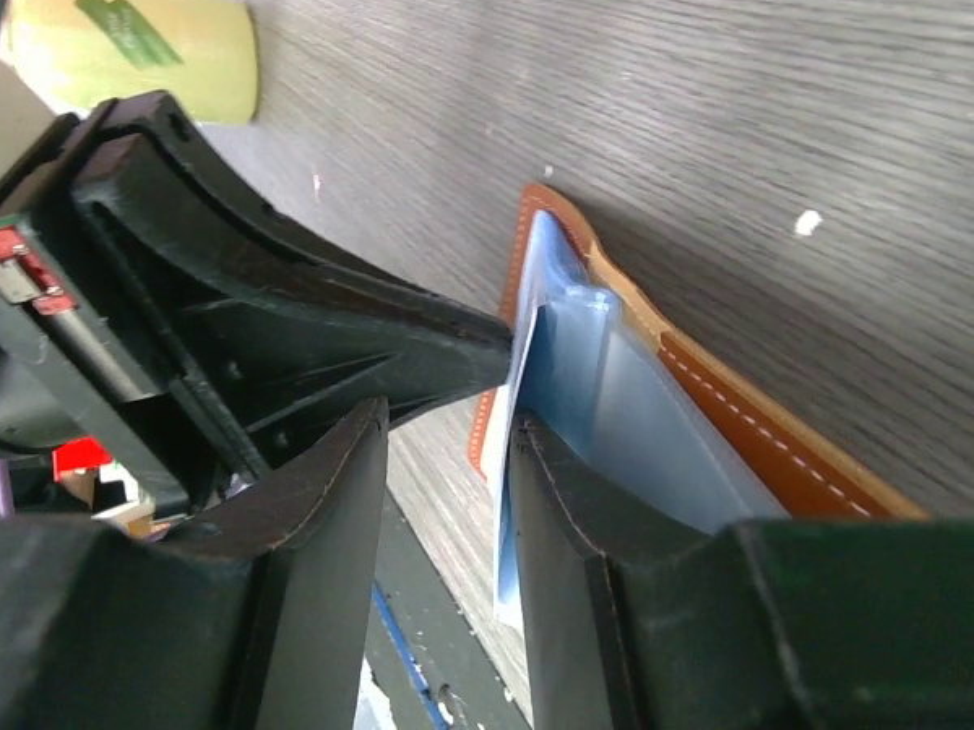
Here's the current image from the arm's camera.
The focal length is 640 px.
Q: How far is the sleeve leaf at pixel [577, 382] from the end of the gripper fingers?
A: 32 millimeters.
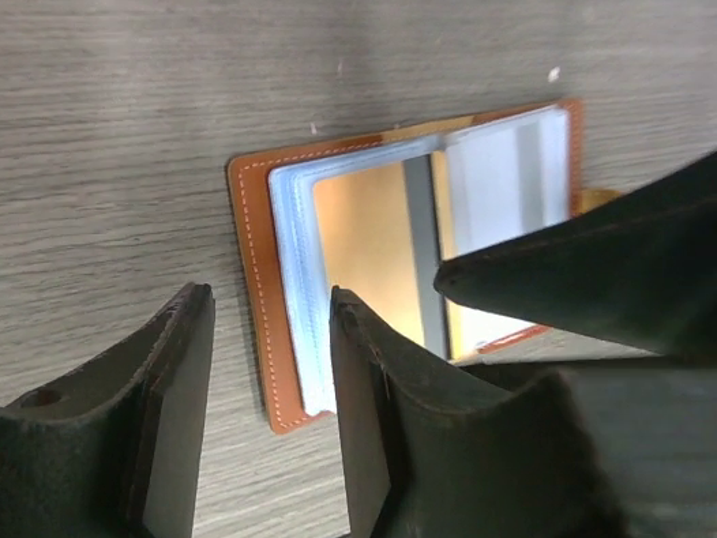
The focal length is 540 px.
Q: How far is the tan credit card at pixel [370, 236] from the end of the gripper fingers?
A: 58 millimeters.
